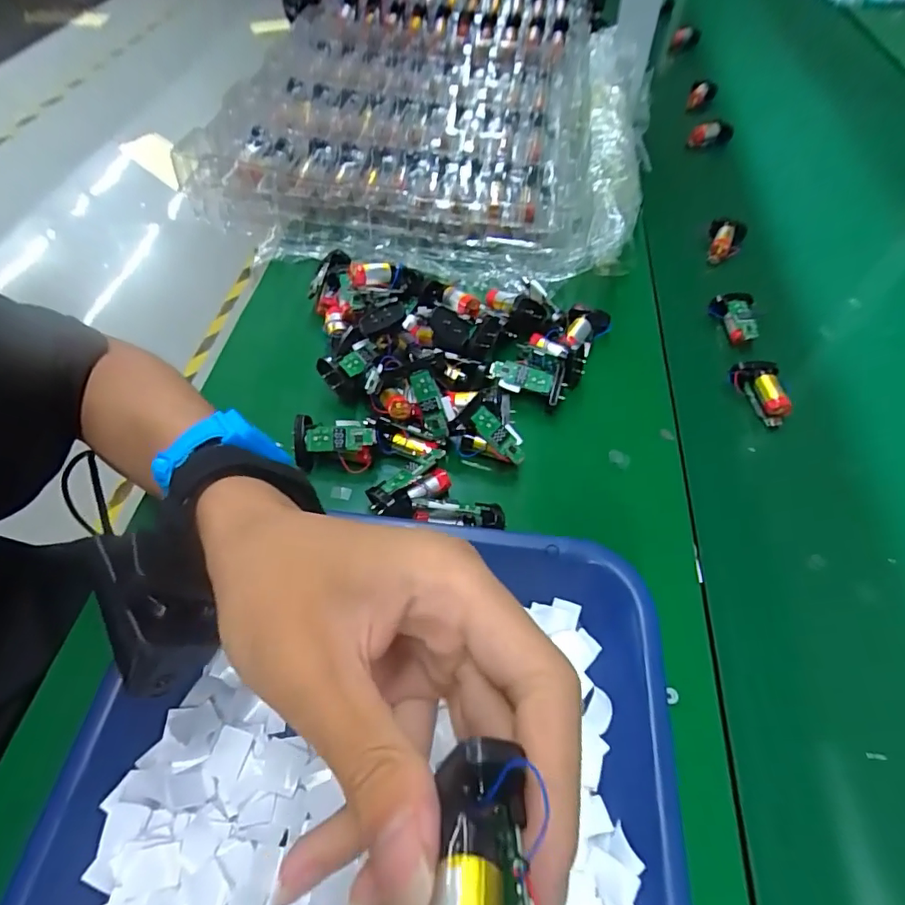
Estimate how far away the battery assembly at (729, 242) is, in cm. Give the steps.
Edges: (718, 219), (718, 264)
Actual size ~ 4.3 cm
Size in pixels = 264 - 219 = 45 px
Focal length ~ 520 px
Depth = focal length * actual size / size in pixels = 520 * 4.3 / 45 = 49.7 cm
